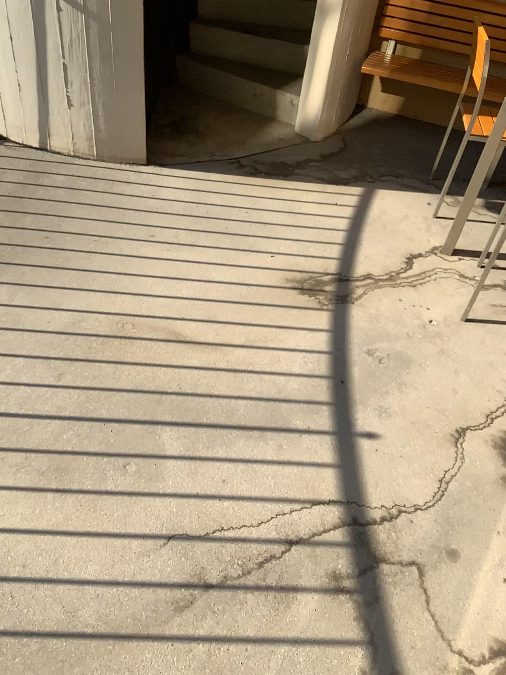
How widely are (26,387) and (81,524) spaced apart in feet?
1.79

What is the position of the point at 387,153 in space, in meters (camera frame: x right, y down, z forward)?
(0.83, -1.13, 3.51)

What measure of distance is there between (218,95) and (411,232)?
1.76 m

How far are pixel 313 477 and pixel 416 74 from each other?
2814 millimetres

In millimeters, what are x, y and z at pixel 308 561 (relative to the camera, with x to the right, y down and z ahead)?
(146, 608, 1520)

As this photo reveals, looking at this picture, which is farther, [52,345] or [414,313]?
[414,313]

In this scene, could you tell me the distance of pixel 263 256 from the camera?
254 cm

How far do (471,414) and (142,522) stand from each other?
1.18 meters

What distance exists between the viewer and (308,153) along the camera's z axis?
3.39 metres

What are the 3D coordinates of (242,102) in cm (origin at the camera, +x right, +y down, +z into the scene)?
(-8, -154, 372)

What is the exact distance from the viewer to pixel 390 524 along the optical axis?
5.35ft

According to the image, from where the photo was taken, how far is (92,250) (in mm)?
2412

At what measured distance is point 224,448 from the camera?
1.76 m

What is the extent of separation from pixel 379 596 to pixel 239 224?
70.0 inches

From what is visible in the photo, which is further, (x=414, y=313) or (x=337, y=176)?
(x=337, y=176)

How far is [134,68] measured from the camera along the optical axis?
8.80 ft

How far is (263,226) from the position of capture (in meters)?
2.72

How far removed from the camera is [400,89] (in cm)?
365

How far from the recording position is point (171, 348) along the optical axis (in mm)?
2051

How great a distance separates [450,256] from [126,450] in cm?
181

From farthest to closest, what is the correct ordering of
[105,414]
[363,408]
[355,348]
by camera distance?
1. [355,348]
2. [363,408]
3. [105,414]

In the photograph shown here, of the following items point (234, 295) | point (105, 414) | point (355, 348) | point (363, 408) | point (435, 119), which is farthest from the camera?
point (435, 119)

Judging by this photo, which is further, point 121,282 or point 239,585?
point 121,282
